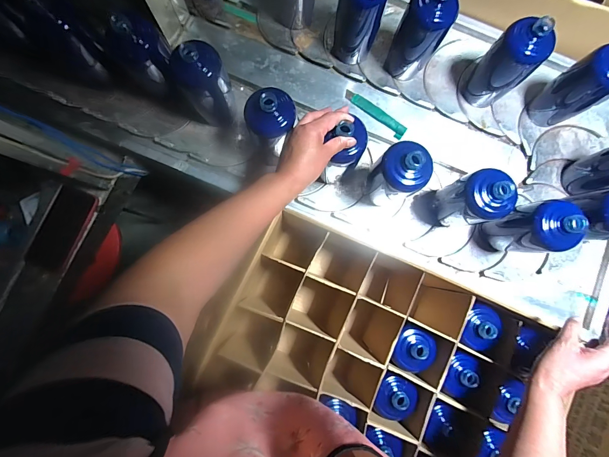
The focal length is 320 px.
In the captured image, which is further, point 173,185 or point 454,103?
point 173,185

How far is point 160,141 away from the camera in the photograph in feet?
2.09

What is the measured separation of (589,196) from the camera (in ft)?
2.01

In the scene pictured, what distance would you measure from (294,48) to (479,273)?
0.59 metres

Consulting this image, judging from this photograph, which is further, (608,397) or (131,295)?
(608,397)

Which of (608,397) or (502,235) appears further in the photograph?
(608,397)

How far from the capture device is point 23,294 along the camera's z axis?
61.8 centimetres

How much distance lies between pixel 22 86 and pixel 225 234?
603 mm

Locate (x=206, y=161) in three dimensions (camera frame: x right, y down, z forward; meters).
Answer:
(-0.195, -0.132, 0.637)

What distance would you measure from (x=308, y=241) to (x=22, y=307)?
0.57m

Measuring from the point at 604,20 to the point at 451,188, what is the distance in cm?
44.0

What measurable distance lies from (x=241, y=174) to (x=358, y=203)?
0.24 metres

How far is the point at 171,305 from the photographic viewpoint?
1.037ft

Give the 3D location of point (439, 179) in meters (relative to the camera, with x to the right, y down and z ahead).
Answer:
(0.275, -0.100, 0.654)

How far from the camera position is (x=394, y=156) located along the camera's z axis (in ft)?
1.60

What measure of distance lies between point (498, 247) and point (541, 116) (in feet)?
0.95

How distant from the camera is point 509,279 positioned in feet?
2.04

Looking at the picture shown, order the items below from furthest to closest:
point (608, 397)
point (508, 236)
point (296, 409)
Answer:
point (608, 397)
point (508, 236)
point (296, 409)

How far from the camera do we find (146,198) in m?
1.30

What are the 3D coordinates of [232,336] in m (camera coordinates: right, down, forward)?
(-0.148, 0.220, 0.655)

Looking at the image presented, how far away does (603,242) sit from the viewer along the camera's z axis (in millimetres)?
646

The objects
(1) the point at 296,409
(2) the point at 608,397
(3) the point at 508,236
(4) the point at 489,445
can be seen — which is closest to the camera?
(1) the point at 296,409

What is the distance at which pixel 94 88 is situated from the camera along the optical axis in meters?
0.65
